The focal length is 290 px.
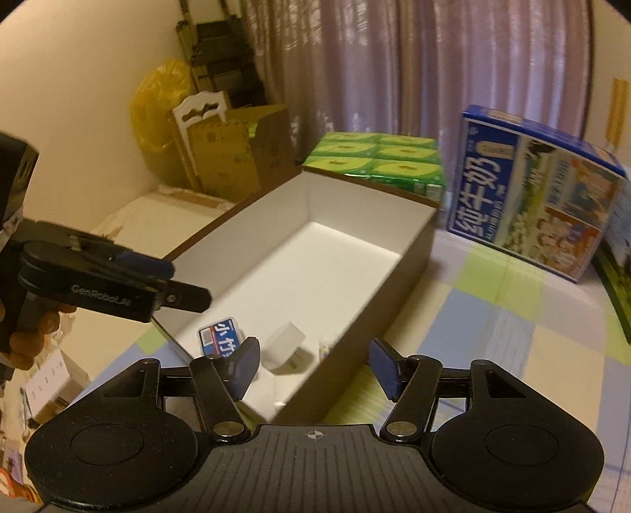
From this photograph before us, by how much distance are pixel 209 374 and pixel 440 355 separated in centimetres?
32.6

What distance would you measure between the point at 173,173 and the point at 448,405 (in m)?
1.581

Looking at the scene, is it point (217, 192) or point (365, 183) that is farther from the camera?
point (217, 192)

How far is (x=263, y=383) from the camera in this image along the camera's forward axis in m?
0.335

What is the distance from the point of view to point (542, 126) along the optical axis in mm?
325

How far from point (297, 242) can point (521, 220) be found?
39.2 centimetres

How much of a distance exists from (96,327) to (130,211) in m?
0.793

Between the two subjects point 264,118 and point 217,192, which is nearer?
point 264,118

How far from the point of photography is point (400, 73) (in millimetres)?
1127

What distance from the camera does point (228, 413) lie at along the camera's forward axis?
0.062 meters

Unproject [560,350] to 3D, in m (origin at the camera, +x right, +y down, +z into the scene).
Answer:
(0.347, 0.111, 0.300)

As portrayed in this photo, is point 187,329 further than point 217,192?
No

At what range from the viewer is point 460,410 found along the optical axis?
273 mm

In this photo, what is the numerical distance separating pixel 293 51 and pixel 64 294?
1.786 metres

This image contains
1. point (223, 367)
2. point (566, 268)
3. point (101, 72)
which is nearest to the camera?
point (223, 367)

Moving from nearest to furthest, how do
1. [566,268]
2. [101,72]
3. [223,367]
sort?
[223,367] < [566,268] < [101,72]

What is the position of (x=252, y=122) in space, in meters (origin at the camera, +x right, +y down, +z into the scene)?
(-0.240, -0.571, 0.998)

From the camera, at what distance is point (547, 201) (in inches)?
13.41

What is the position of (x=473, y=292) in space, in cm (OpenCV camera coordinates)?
(23.8, 3.0, 40.0)

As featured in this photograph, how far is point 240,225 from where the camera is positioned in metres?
0.425

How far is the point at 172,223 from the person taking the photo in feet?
3.821

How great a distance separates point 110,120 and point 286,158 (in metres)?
0.960

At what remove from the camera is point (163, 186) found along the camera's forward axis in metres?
1.466
